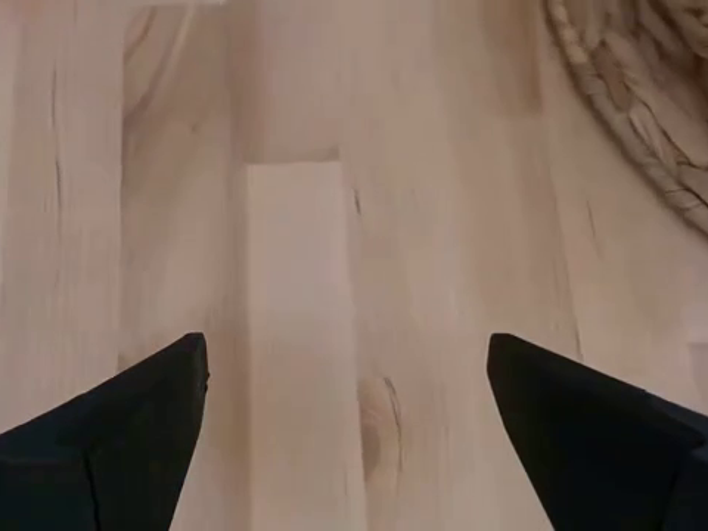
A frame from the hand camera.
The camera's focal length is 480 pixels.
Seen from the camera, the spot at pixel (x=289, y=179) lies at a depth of 200 mm.
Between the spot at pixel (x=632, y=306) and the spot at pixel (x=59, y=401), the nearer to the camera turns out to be the spot at pixel (x=59, y=401).
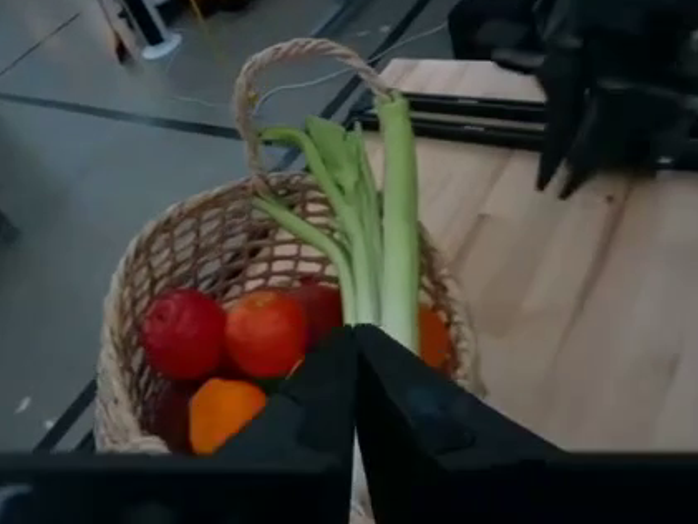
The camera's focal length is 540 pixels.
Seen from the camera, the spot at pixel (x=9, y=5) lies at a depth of 4162 mm.
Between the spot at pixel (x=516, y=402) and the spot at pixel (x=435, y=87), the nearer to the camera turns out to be the spot at pixel (x=516, y=402).
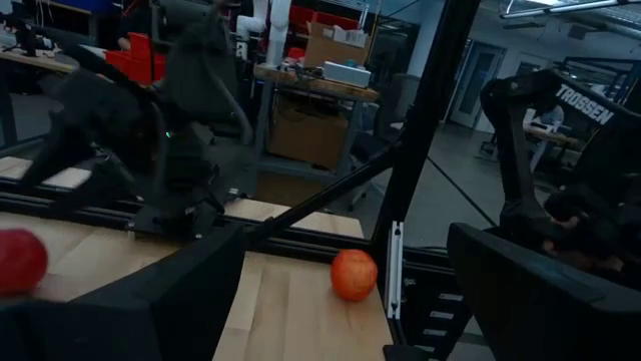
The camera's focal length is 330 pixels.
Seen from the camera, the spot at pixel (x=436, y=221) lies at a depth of 2830 mm.
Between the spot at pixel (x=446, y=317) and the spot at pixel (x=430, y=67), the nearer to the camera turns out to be the spot at pixel (x=430, y=67).
